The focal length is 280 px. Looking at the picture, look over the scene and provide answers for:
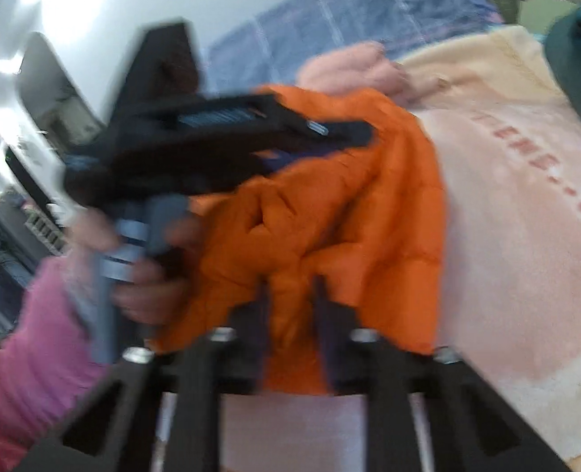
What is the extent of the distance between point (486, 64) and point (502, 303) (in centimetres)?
63.7

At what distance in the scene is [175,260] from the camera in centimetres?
14.5

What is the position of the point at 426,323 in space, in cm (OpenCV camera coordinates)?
(7.6, 5.1, 13.7)

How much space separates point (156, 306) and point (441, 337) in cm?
17.6

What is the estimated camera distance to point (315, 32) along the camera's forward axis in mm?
883

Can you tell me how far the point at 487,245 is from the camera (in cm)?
16.5

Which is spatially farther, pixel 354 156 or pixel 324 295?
pixel 354 156

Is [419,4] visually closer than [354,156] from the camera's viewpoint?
No

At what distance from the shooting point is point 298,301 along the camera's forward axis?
0.129 m

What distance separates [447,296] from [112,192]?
0.220 metres

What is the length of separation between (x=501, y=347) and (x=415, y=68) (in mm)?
662

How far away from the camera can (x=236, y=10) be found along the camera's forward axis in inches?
38.01

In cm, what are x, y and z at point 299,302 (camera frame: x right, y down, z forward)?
(0.4, 3.2, 12.9)

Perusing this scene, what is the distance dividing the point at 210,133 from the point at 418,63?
669mm

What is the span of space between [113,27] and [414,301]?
1.989m

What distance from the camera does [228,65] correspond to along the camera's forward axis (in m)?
1.060

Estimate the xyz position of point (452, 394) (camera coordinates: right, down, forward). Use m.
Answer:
(0.044, 0.044, 0.056)

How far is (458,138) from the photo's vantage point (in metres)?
0.254

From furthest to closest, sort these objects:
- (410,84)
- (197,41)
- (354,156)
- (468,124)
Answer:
(197,41) → (410,84) → (468,124) → (354,156)

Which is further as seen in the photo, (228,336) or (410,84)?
(410,84)

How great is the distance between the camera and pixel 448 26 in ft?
2.150

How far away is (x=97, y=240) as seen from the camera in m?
0.128

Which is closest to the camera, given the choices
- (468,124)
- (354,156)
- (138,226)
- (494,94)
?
(138,226)
